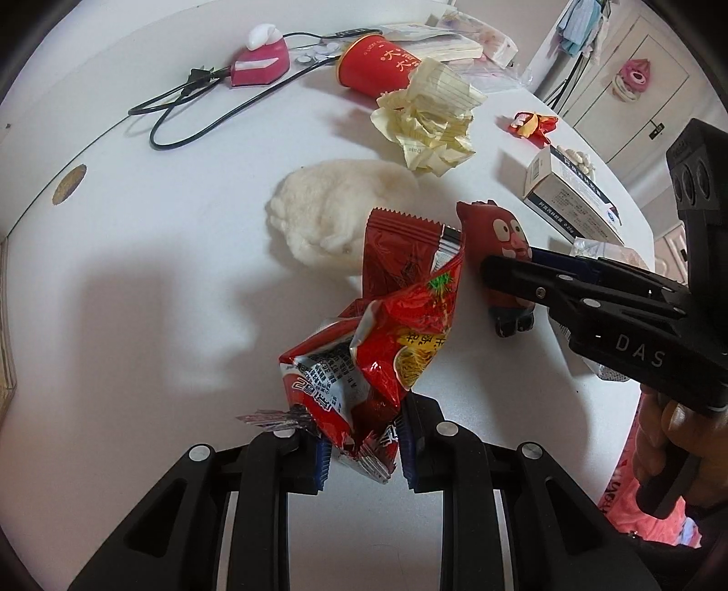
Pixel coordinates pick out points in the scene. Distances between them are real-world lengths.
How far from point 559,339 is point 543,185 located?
0.123 m

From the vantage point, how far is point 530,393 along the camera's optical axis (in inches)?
5.74

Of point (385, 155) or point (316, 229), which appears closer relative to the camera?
point (316, 229)

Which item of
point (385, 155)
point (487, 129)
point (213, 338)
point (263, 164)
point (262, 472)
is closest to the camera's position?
point (262, 472)

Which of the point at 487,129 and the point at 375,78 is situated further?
the point at 487,129

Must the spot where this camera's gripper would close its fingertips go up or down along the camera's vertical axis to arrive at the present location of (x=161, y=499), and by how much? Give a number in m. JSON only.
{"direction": "down", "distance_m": 0.017}

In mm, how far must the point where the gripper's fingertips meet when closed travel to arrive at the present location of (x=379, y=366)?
57

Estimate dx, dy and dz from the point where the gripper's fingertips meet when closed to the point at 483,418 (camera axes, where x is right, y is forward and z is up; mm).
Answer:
(67, 6, -24)

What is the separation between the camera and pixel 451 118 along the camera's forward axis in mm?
148

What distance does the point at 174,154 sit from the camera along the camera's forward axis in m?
0.153

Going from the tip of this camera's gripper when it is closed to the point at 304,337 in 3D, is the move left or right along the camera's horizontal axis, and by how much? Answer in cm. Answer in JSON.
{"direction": "left", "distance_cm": 2.8}

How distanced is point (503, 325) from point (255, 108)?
0.827 feet

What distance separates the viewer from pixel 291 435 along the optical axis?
0.244ft

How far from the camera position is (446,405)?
0.444 feet

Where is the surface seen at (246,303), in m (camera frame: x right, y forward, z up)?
(-0.058, 0.133, 0.005)

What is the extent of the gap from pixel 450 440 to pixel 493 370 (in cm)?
8.6

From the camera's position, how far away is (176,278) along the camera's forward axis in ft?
0.423

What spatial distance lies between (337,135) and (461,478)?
8.67 inches

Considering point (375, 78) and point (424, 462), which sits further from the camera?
point (375, 78)

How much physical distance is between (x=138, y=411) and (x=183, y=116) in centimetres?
24.3

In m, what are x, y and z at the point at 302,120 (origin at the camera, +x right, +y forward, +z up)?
(-0.048, 0.182, 0.154)

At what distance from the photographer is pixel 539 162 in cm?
18.8

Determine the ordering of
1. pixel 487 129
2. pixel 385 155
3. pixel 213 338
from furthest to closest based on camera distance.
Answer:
pixel 487 129, pixel 385 155, pixel 213 338

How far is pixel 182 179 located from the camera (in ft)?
0.485

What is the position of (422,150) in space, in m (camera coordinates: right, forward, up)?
(0.041, 0.165, 0.111)

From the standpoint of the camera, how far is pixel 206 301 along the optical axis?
5.07 inches

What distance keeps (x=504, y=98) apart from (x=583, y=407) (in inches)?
16.22
